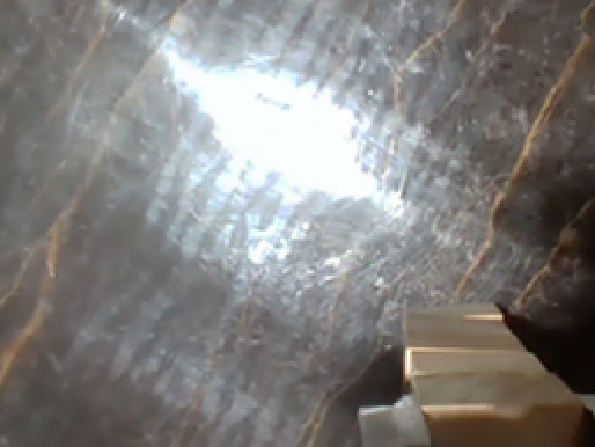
[request] I'd like to know the distance between the point at <385, 362> and the point at <322, 276>. Measure in cm. Use a full sentence.
[reply] The real-world distance between the point at <385, 362> and the point at <322, 276> is approximately 3.5 cm.
[request] Tell me the distance from the camera to the point at <322, 276>. Measure in cm. Use a full sentence.
[reply] Measured from the camera, the point at <322, 276> is 34.8 cm away.
[request] distance from the point at <376, 84> to the point at <163, 441> in cm? Use a full sentence.
[reply] The actual distance between the point at <376, 84> and the point at <163, 441> is close to 13.9 cm.
[request] What distance is there between the point at <322, 8> and the point at <459, 163> in cm? Use a full sentence.
[reply] The point at <322, 8> and the point at <459, 163> sit about 6.8 cm from each other.
[request] Guess how far the point at <385, 362> is from the lens. Measure in cm. Tell me briefly.
[reply] The scene depth at the point at <385, 362> is 34.7 cm.
[request] From where this photo was taken, how far away is the point at <322, 8> in cm? Use a full sentence.
[reply] From the lens, the point at <322, 8> is about 34.5 cm away.
[request] Would you say the point at <376, 84> lies more than 50 cm from where the camera is? Write 1 for yes and 0 for no.
[reply] 0
